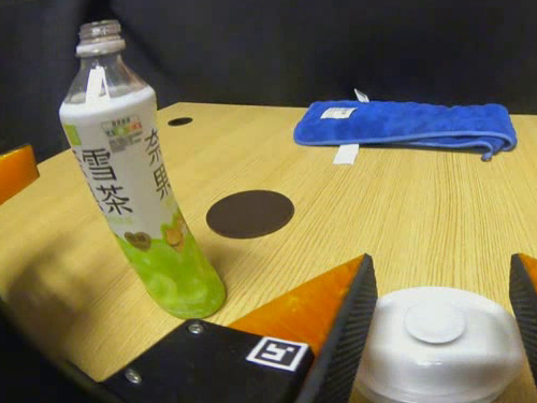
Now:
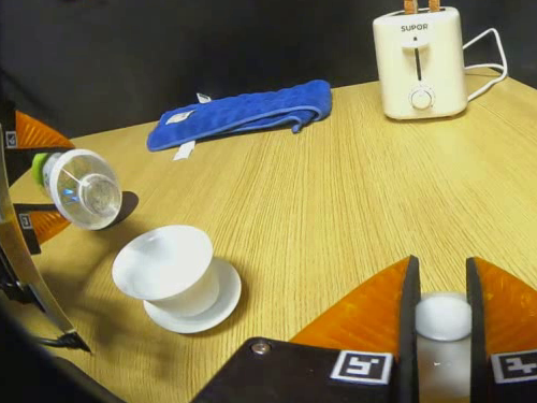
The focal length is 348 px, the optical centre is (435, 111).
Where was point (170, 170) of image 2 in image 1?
[332, 176]
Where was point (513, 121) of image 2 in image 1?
out of view
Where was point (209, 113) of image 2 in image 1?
[380, 117]
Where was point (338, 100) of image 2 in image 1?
[520, 130]
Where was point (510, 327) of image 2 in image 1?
on the gripper
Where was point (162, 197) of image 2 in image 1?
[331, 210]
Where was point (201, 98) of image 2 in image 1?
[359, 95]
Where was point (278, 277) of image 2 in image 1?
out of view
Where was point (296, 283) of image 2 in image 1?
out of view
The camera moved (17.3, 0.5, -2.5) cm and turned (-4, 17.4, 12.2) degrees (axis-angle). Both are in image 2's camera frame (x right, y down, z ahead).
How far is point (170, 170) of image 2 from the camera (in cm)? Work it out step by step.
In image 1: (332, 176)
Lens distortion: too large to triangulate
Estimated depth: about 43.4 cm
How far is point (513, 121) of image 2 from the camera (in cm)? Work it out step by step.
In image 1: out of view, so can't triangulate
Estimated depth: about 53.9 cm
